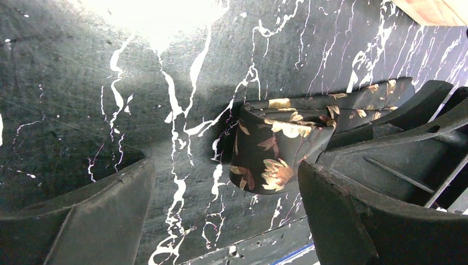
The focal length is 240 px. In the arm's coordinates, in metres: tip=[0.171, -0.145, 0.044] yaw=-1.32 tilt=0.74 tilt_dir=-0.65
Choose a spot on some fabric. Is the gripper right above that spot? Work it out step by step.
Fabric: at (286, 126)
Where the gripper would land: (199, 143)
Offset right in the image ≈ 0.038 m
Offset up in the image ≈ 0.019 m
Image right, in the arm's axes = (cos(yaw), sin(yaw)) = (cos(-1.32), sin(-1.32)) = (0.248, -0.969)
Image up, in the arm's axes = (-sin(yaw), cos(yaw)) = (0.969, 0.248)
Move = offset right × image right + offset up × image up = 0.038 × (0.248, -0.969) + 0.019 × (0.969, 0.248) = (0.028, -0.032) m
Target = tip + move = (0.171, -0.145) + (0.028, -0.032) = (0.199, -0.177) m
Length of the move = √(0.028² + (-0.032)²) = 0.043 m
Lined up (within 0.02 m)? 0.043 ≥ 0.02, so no
